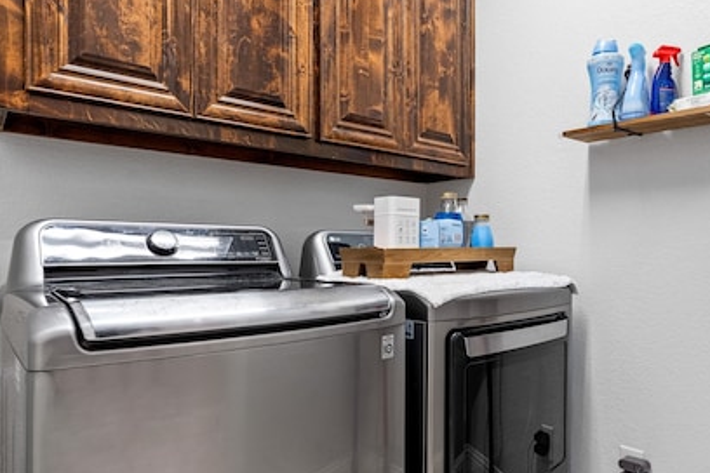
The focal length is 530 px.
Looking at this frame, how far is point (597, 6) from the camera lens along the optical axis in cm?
175

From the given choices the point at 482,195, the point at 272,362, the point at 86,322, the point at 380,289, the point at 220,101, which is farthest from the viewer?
the point at 482,195

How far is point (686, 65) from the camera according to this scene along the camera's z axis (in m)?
1.52

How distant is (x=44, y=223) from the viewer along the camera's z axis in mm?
1392

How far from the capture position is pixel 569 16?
6.04ft

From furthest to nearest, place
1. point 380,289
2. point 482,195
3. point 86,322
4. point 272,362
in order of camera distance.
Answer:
point 482,195
point 380,289
point 272,362
point 86,322

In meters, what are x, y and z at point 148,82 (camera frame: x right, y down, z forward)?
(-0.52, -0.40, 1.45)

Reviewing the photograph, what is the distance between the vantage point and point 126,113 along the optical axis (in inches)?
56.3

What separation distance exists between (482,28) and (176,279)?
1564 mm

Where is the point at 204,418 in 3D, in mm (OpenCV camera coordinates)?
(-268, 334, 1017)

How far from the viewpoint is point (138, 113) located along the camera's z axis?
1.45m

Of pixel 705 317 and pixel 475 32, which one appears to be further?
pixel 475 32

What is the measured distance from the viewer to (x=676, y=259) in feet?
5.04

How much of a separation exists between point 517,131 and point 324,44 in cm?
82

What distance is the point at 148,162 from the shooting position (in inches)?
67.2

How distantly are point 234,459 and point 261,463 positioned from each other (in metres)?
0.06

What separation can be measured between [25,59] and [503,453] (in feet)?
5.09

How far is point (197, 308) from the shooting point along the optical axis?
103 cm

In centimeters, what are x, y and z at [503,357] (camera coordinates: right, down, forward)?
(43, 35, 147)

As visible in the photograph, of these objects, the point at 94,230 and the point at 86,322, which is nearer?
the point at 86,322

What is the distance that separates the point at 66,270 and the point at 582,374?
1.61 m

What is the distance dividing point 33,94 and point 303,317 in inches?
31.9
